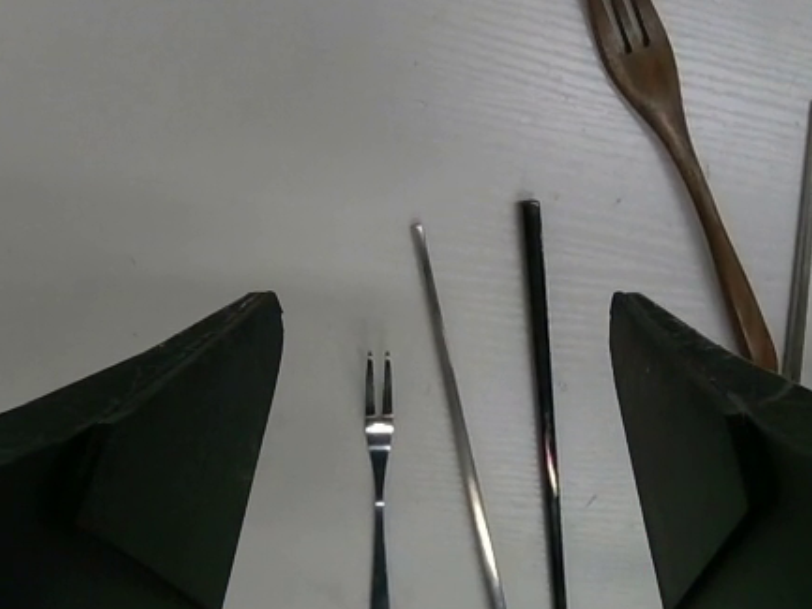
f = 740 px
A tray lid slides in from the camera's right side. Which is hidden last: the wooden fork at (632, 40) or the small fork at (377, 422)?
the small fork
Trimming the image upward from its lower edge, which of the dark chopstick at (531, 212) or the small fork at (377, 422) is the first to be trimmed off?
the small fork
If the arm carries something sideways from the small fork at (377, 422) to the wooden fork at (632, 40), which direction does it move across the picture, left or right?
right
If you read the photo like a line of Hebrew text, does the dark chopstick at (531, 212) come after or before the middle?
before
